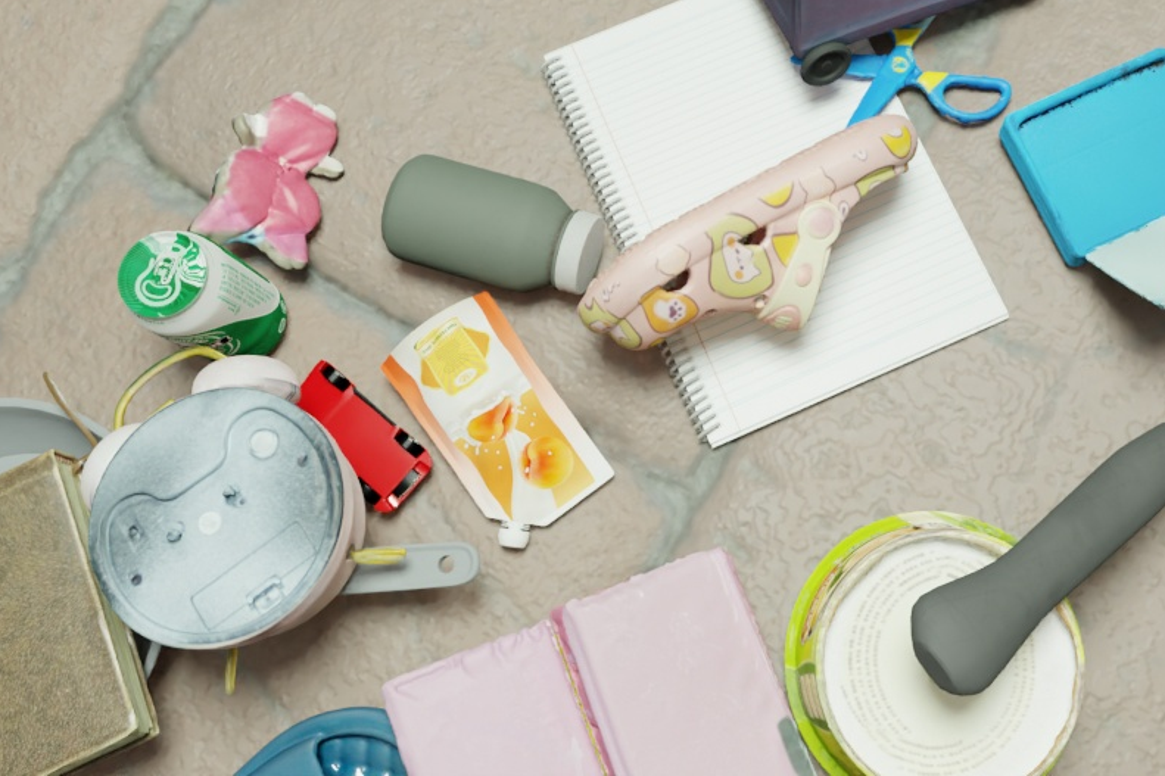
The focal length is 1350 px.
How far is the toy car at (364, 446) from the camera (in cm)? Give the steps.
Endpoints: (303, 381), (413, 491)
Real size ≈ 8.2 cm
Apparent size = √((413 − 303)² + (491 − 381)²) = 156 px
Distance = focal length × real size / apparent size = 1350 × 8.2 / 156 = 71.0 cm
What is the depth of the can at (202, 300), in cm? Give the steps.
Endpoints: (123, 257), (283, 337)
Real size ≈ 9.2 cm
Apparent size = √((283 − 123)² + (337 − 257)²) = 179 px
Distance = focal length × real size / apparent size = 1350 × 9.2 / 179 = 69.4 cm
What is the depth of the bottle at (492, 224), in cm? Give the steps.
Endpoints: (385, 198), (602, 260)
Real size ≈ 12.0 cm
Apparent size = √((602 − 385)² + (260 − 198)²) = 226 px
Distance = focal length × real size / apparent size = 1350 × 12.0 / 226 = 71.7 cm
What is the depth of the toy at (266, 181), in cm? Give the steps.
Endpoints: (307, 96), (248, 244)
Real size ≈ 8.8 cm
Apparent size = √((307 − 248)² + (244 − 96)²) = 159 px
Distance = focal length × real size / apparent size = 1350 × 8.8 / 159 = 74.7 cm
